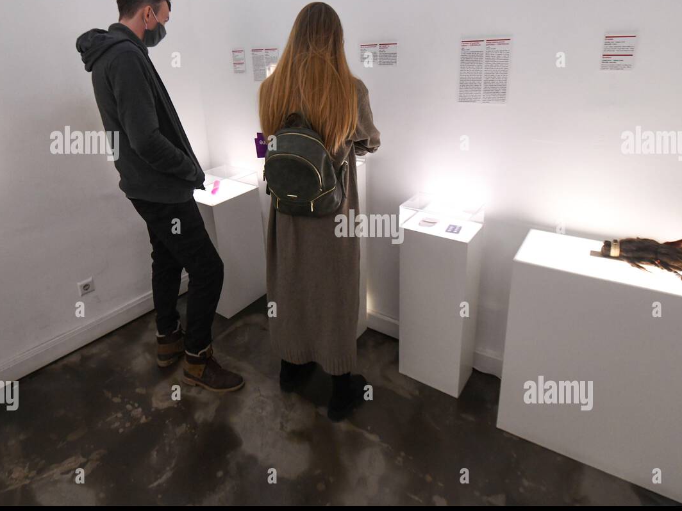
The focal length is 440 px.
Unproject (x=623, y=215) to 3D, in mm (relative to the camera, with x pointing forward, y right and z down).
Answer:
(1797, 1213, -172)

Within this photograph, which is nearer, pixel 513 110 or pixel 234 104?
pixel 513 110

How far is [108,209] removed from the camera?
9.14 feet

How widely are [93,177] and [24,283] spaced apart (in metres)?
0.69

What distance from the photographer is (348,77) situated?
5.34 feet

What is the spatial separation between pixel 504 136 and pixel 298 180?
1.01 meters

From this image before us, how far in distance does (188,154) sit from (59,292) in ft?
4.11

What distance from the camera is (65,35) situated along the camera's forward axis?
94.1 inches

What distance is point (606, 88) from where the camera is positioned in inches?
65.9

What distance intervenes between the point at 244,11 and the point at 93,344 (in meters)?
2.27

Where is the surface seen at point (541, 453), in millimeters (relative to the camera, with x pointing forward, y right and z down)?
(1899, 904, 887)

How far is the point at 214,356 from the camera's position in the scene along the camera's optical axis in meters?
2.67

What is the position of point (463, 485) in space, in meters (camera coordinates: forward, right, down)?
(1.78, 0.51, 0.95)

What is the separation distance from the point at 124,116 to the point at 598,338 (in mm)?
2094

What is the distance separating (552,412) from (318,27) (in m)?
1.83

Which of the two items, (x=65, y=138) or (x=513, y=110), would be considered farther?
(x=65, y=138)

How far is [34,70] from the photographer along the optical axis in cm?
231

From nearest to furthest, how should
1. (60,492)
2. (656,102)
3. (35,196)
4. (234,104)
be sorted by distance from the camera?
(656,102) → (60,492) → (35,196) → (234,104)

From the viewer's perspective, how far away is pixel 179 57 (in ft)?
9.85

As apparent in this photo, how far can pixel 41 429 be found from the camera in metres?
2.21

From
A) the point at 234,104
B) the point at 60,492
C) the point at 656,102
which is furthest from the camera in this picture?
the point at 234,104

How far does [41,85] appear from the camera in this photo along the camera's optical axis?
2.34 metres

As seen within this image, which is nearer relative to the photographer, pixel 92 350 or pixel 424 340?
pixel 424 340
